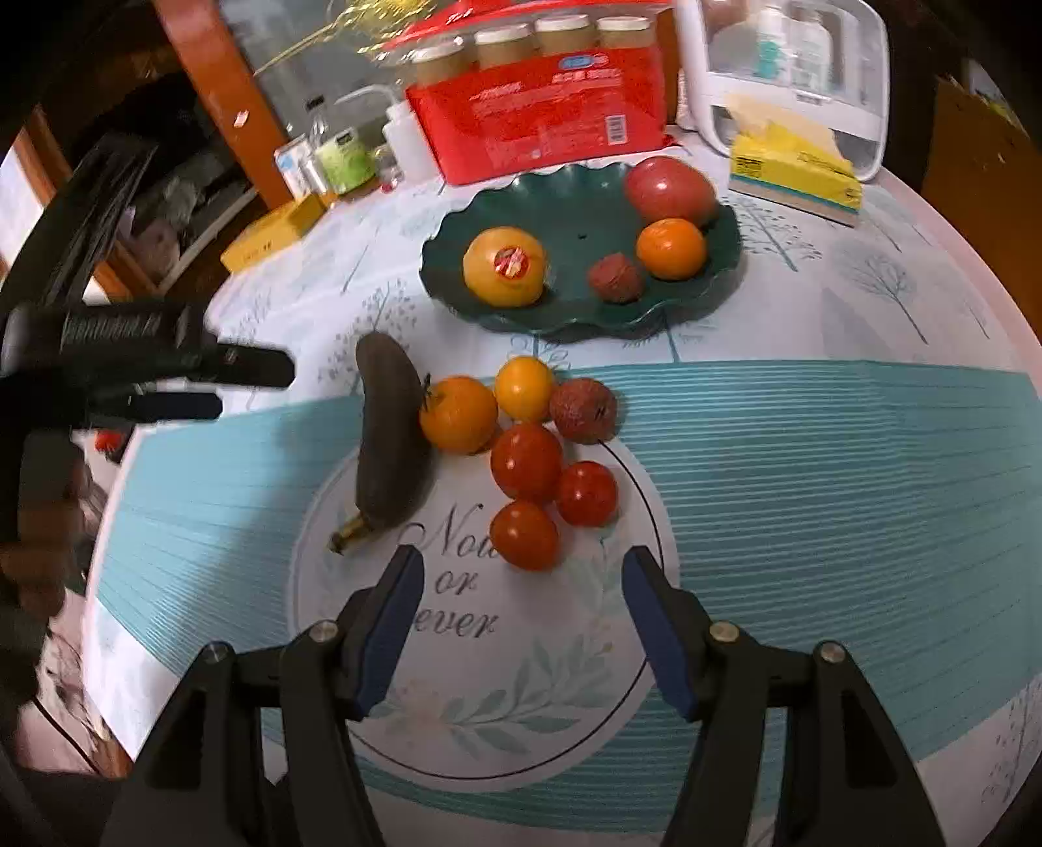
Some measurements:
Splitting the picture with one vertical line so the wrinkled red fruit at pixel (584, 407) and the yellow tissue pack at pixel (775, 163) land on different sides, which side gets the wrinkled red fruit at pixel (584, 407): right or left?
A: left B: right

A

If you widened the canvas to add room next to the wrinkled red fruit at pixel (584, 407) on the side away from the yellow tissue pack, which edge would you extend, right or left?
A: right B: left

B

